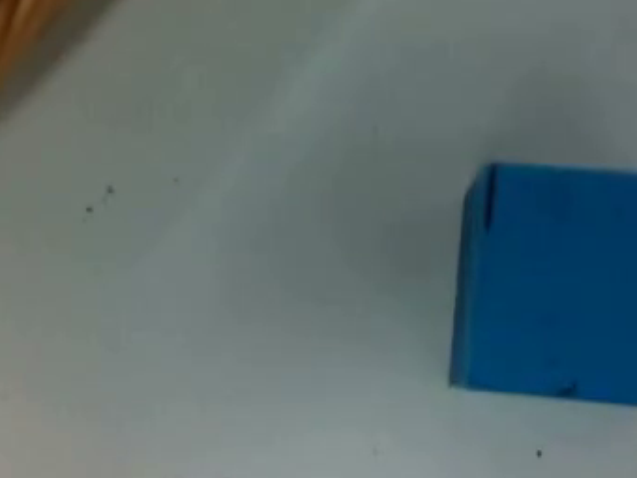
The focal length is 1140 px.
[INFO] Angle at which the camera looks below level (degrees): 83 deg
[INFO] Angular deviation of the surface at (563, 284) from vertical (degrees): 89 deg
